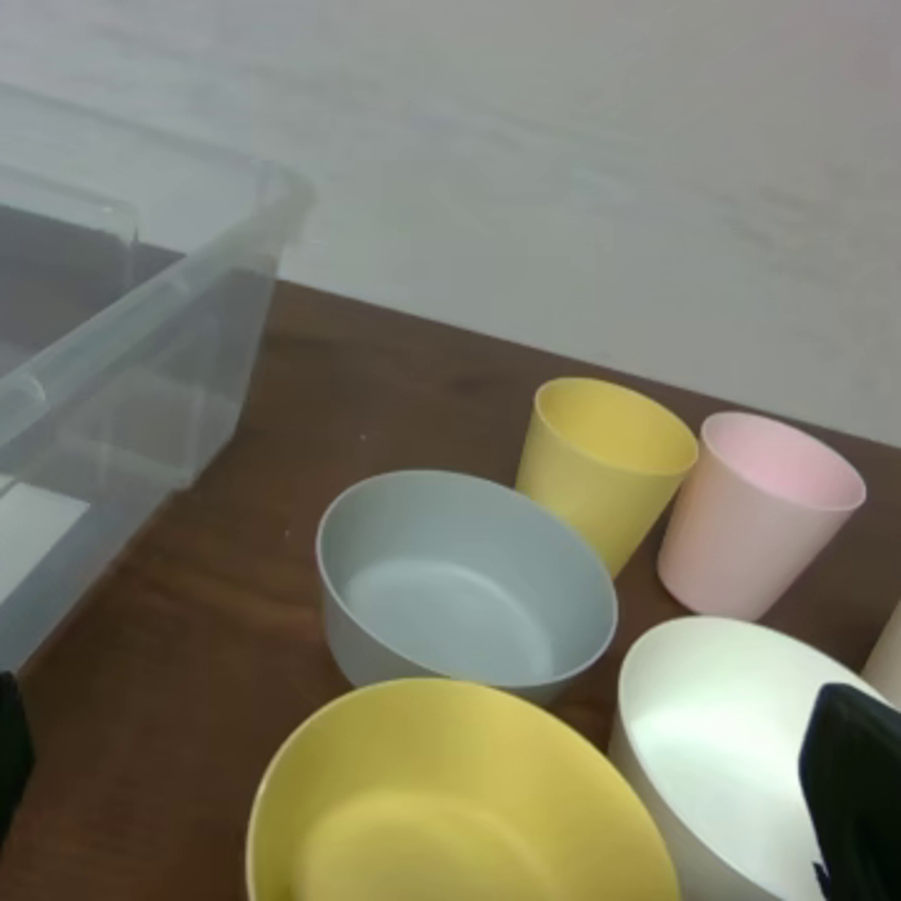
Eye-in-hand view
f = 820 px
The end effector points straight at the yellow bowl located at (436, 799) after shifting 1.0 cm right and 14.8 cm down.
Lining my fingers up with the grey bowl located at (469, 591) takes a sideways move of 2.8 cm right.
The left/right gap between the gripper fingers and the yellow cup located at (574, 484) measures 7.1 cm right.
Measured sideways from the fingers, the position of the pink cup located at (769, 499) is 15.3 cm right.
Only counting the approach direction, the yellow cup located at (574, 484) is forward of the fingertip plane by 23.7 cm.
The forward offset of the pink cup located at (769, 499) from the gripper's fingertips along the tool axis is 23.2 cm.
Only counting the approach direction, the grey bowl located at (469, 591) is forward of the fingertip plane by 23.5 cm.
